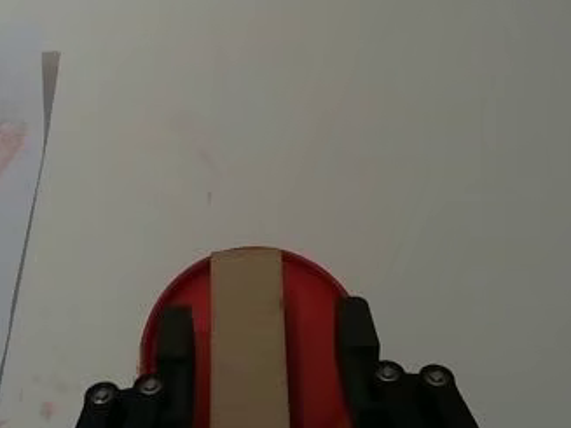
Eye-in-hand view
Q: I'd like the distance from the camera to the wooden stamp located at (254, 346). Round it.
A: 17 cm.
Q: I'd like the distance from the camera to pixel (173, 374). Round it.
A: 16 cm.
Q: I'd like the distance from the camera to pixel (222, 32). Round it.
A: 26 cm.
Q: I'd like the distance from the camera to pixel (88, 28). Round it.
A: 26 cm.
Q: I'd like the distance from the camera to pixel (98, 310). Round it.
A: 22 cm.
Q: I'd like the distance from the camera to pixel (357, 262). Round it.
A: 22 cm.
